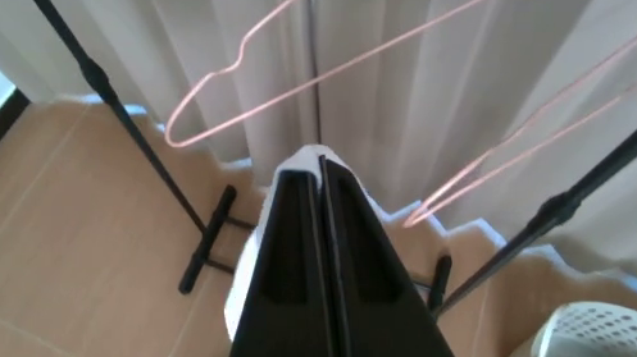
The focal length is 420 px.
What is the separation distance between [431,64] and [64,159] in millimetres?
1486

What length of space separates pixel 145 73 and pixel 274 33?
0.525 m

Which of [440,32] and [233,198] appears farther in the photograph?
[233,198]

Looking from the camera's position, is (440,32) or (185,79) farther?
(185,79)

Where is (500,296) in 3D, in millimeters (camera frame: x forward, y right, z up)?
(1312, 553, -360)

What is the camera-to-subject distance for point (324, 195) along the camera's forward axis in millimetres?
111

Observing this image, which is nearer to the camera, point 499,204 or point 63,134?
point 499,204

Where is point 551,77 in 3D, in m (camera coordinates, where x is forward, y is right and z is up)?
(0.711, 0.375, 0.163)

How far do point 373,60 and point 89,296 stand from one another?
1.180 meters

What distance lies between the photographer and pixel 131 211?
1.487 meters

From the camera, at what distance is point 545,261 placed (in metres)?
1.363

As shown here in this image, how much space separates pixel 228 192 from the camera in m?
1.484

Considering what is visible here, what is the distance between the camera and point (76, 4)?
1065 mm

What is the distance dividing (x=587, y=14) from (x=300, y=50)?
1.475 ft

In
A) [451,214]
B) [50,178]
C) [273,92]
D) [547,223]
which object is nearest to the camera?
[547,223]

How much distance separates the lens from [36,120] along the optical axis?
171.5cm

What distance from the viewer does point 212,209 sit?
4.863 feet

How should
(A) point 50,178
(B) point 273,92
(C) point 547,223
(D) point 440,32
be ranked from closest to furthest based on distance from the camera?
(C) point 547,223 → (D) point 440,32 → (B) point 273,92 → (A) point 50,178

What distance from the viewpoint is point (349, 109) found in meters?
0.972

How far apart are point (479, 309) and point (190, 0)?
45.50 inches

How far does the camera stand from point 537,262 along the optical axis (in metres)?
1.361

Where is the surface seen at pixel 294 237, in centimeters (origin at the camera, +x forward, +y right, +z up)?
(9.5, -0.6, -1.3)

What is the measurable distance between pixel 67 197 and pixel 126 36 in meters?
0.781
